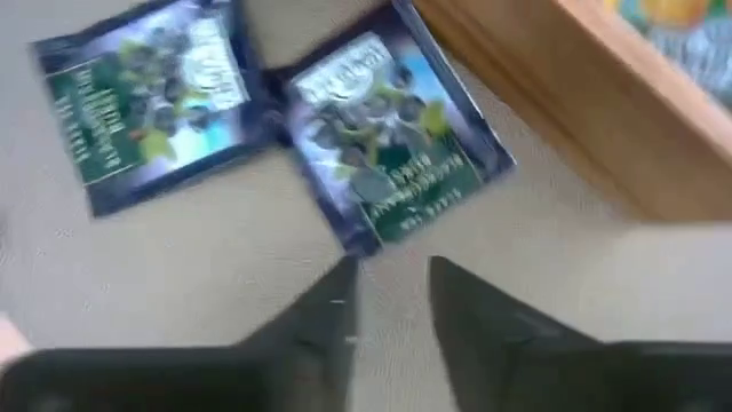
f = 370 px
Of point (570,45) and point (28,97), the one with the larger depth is point (28,97).
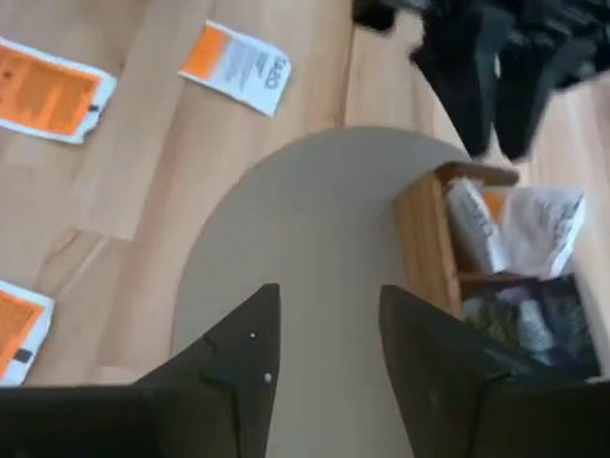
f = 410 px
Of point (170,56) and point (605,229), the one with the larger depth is point (605,229).
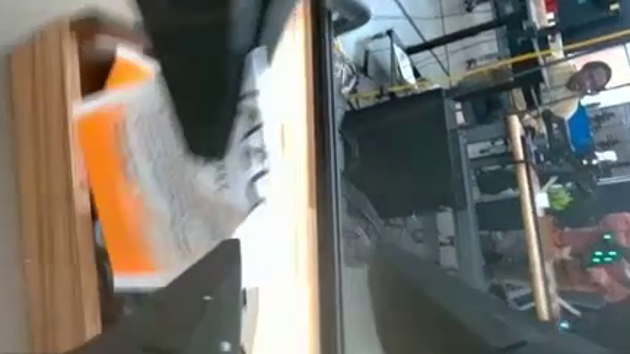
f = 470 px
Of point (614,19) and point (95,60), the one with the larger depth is point (614,19).
